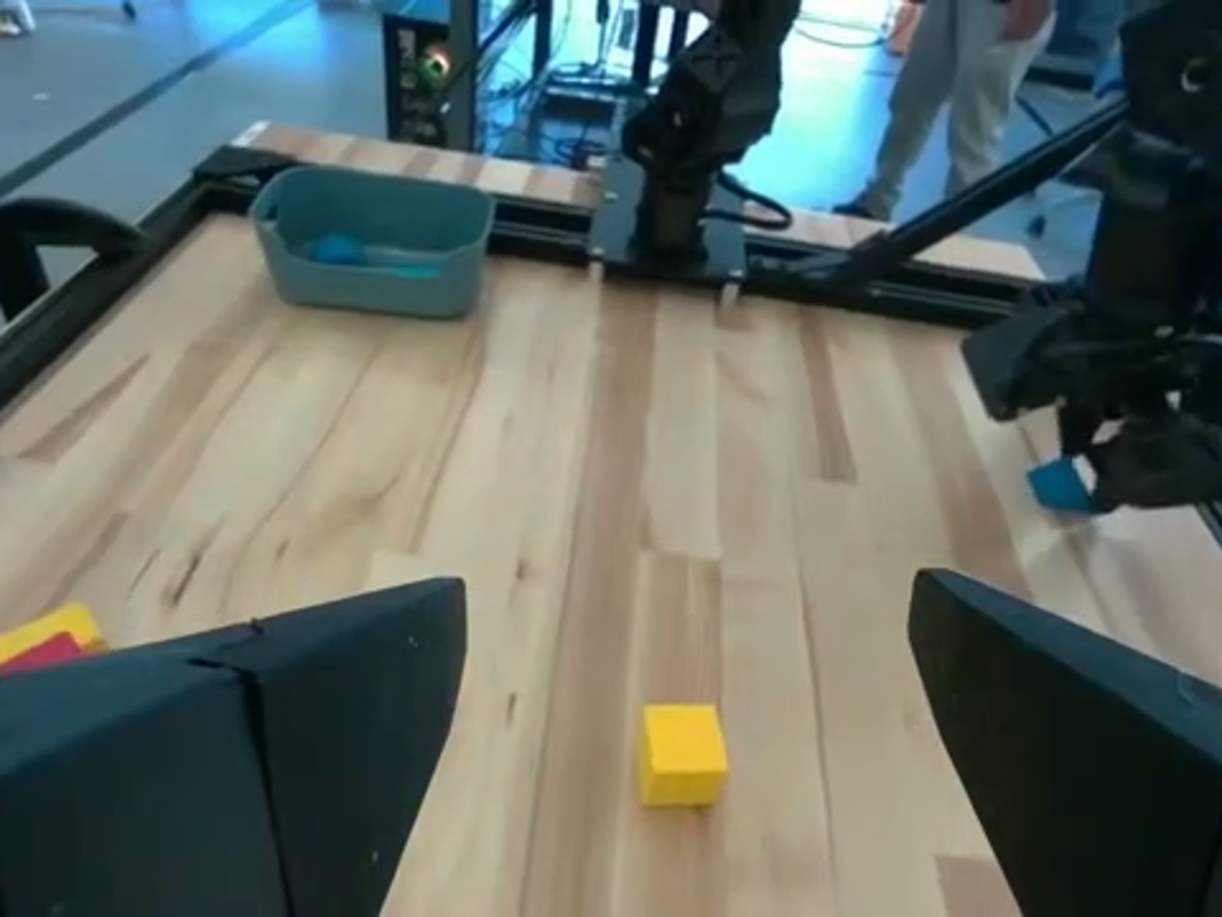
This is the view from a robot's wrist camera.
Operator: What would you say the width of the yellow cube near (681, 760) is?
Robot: Maybe 1.3 inches.
